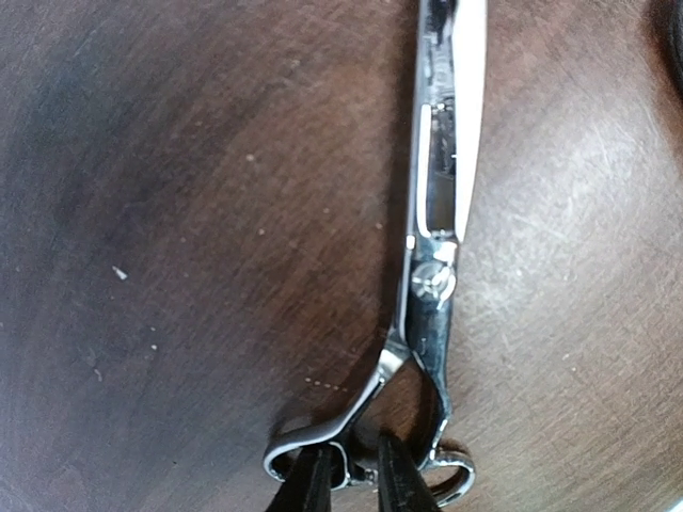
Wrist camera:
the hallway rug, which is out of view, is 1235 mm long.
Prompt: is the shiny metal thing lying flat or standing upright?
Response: it's lying flat.

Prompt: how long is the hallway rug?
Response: 1235 mm

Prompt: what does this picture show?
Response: it shows a pair of metal scissors on a dark brown wooden surface, with black gripper tips by the handles.

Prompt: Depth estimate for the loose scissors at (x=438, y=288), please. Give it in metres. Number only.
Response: 0.073

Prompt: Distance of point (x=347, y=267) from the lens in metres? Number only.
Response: 0.076

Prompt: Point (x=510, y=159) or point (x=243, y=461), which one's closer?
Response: point (x=510, y=159)

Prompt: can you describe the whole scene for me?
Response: a pair of silver scissors lies on a dark brown wooden surface, with the blades pointing to the top of the photo and the handles near the bottom. two dark gripper tips poke in at the bottom edge, and part of something dark shows at the upper right. the surface has a few pale specks and a bright sheen on the right side.

